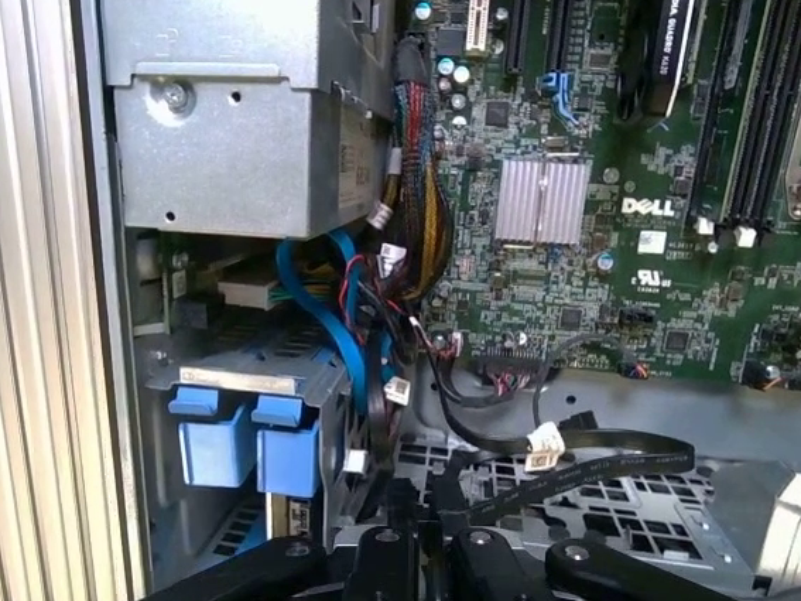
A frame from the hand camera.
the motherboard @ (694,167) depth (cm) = 27.7
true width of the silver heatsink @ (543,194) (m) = 0.042
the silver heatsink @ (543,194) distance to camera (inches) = 11.2
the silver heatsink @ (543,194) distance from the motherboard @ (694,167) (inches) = 3.0
